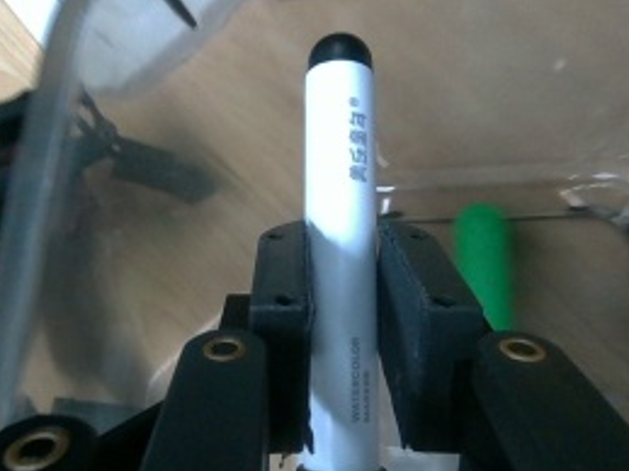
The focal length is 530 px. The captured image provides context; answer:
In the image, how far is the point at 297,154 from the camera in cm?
22.6

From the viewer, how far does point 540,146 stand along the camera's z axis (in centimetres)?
19.7

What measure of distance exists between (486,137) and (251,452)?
0.577 feet

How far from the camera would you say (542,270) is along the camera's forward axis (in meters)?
0.187

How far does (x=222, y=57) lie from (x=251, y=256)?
0.323ft

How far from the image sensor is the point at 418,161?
20.9 centimetres

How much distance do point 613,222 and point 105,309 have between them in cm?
20.7

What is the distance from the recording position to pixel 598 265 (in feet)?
0.599

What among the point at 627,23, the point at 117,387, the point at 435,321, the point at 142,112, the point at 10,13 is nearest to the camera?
the point at 435,321

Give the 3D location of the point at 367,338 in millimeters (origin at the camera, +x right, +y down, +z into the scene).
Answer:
(9, 19, 95)

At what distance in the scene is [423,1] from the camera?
225mm

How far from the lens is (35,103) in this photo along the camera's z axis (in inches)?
3.91

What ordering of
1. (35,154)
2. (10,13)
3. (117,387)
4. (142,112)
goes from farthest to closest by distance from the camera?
(10,13)
(142,112)
(117,387)
(35,154)

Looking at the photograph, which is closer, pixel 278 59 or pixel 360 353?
pixel 360 353

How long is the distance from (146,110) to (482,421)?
0.228 meters

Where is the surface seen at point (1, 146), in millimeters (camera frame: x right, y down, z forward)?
(-107, -30, 175)

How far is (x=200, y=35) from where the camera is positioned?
0.255 meters

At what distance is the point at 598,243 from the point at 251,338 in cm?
15.3

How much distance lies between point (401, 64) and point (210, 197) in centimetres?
9.9

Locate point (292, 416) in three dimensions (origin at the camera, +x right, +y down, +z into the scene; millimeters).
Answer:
(-3, 28, 80)

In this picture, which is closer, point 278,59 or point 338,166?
point 338,166

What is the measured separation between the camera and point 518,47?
209 mm

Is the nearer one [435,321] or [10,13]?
[435,321]
